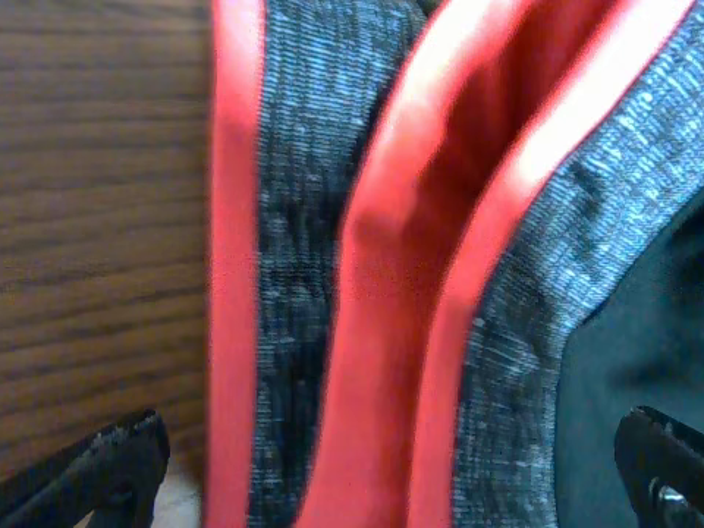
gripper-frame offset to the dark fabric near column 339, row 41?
Left 1.1 centimetres, up 7.0 centimetres and forward 4.5 centimetres.
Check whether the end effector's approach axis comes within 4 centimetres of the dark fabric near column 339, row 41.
Nope.
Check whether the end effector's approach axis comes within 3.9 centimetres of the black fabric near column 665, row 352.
Nope.
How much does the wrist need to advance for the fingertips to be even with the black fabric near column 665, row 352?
Approximately 3.7 centimetres.
